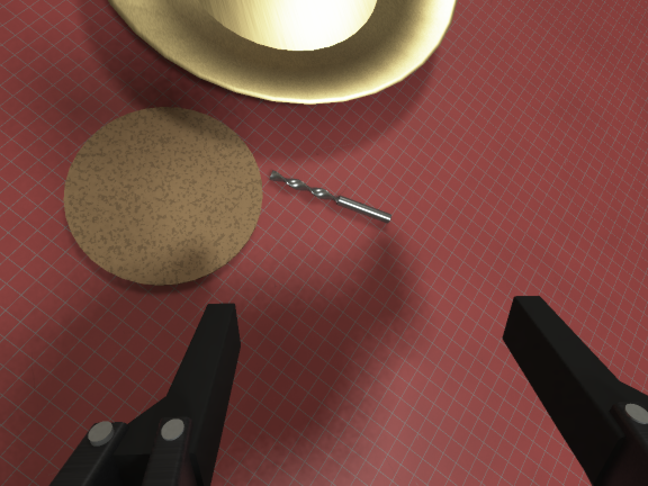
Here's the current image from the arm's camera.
Fingertip proximity: the plate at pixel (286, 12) or the drill bit? Answer: The answer is the drill bit.
how far forward must the claw go to be level with the coaster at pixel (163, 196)
Answer in m. Answer: Roughly 0.085m ahead of the tips.
Vertically, in the gripper's view, how far is the coaster from the jaws' center line? Answer in m. Answer: Shift 0.010m up to line up.
How far is pixel (317, 322) from my fingertips? Answer in m. Answer: 0.079m in a straight line.
How much farther forward along the approach axis is pixel (351, 398) than the fingertips? Answer in m. Answer: Pixel (351, 398) is 0.034m ahead.
